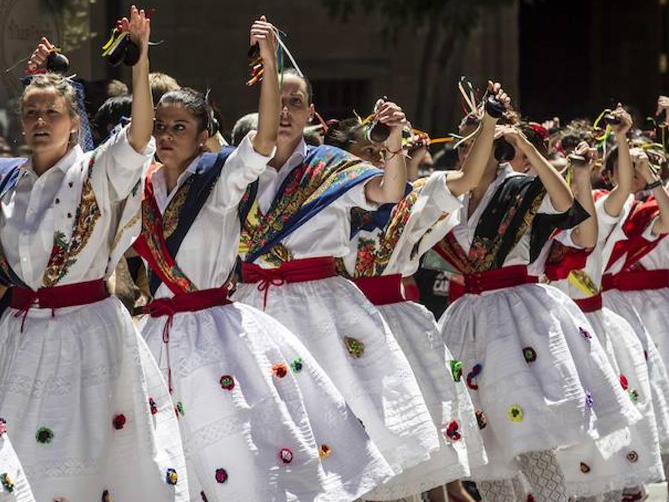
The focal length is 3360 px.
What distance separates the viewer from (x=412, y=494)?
13711mm

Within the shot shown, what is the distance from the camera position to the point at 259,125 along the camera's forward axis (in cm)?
1211

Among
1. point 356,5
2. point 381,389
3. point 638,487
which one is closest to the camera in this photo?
point 381,389

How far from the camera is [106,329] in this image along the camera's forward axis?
37.9ft

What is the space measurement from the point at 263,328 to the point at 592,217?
9.31 feet

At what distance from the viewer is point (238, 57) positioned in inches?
1231

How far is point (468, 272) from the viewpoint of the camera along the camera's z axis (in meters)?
14.6

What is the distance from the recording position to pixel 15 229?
38.1 feet

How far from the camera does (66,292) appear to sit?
37.9 ft

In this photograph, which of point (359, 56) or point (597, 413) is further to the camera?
point (359, 56)

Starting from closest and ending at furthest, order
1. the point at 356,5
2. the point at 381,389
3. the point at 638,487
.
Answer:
the point at 381,389 < the point at 638,487 < the point at 356,5

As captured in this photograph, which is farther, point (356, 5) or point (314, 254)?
point (356, 5)

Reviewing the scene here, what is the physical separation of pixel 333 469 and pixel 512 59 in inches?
834

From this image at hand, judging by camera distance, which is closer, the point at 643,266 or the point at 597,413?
the point at 597,413

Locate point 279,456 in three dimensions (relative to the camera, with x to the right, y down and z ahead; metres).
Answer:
(-0.20, 0.74, 12.16)

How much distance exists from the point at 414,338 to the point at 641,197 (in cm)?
359

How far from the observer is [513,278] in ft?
47.7

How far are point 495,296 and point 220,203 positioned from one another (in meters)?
2.43

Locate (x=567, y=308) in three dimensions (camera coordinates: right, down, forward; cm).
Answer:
(102, 25, 1463)

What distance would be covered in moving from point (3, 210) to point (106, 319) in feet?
1.77

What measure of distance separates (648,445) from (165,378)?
12.5 feet

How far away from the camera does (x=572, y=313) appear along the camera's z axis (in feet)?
48.0

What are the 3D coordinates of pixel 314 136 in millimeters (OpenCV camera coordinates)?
(-86, -501, 14685)
